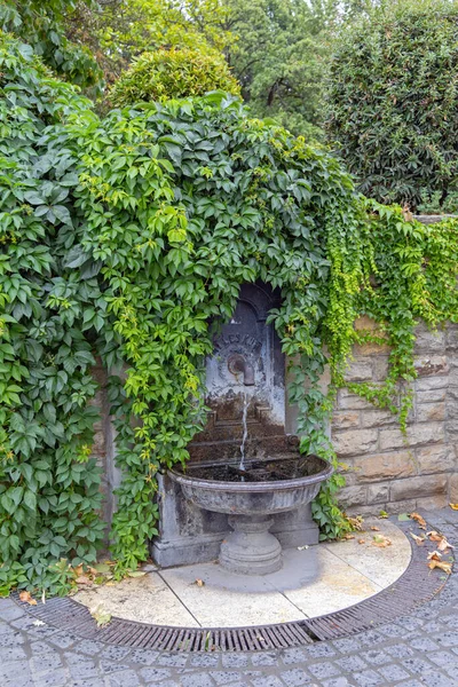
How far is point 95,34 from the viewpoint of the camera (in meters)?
9.28

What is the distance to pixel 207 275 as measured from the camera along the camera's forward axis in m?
3.96

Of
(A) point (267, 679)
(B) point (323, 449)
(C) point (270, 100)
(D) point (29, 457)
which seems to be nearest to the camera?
(A) point (267, 679)

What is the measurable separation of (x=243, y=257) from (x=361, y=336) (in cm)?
123

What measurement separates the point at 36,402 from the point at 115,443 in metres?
0.60

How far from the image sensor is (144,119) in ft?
12.7

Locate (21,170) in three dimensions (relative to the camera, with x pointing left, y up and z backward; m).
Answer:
(1.17, 0.98, -3.79)

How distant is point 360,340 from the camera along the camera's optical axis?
15.6ft

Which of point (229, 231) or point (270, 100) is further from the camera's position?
point (270, 100)

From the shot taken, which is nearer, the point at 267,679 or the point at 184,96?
the point at 267,679

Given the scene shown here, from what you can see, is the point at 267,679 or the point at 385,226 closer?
the point at 267,679

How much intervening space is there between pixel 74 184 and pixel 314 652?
2.75 m

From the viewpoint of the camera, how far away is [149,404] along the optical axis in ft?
13.6

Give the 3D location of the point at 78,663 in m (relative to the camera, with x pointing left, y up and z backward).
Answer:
(0.69, -1.47, -3.09)

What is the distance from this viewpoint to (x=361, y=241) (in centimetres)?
459

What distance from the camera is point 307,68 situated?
1775cm

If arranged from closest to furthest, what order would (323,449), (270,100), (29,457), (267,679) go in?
1. (267,679)
2. (29,457)
3. (323,449)
4. (270,100)

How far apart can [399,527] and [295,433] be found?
1.03 metres

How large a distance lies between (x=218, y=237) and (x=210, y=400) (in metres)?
1.10

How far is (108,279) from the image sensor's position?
3957 mm

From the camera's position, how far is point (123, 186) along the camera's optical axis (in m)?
3.76

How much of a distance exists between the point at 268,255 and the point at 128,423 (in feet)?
4.40

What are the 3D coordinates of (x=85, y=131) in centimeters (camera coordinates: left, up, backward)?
(83, 123, -389)
